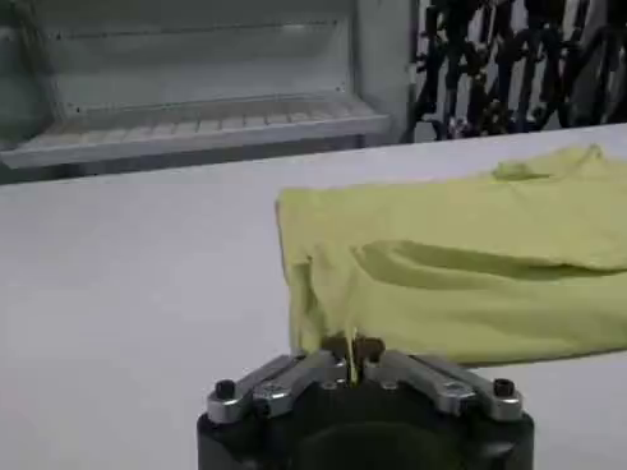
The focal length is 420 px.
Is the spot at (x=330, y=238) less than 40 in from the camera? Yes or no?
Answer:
yes
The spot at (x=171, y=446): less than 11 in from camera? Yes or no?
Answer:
yes
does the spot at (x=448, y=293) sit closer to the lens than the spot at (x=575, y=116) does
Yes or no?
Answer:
yes
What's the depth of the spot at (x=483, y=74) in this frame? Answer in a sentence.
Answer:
I'd estimate 42.4 in.
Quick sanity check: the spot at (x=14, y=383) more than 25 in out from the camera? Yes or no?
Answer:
no
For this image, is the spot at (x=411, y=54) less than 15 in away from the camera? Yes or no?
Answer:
no
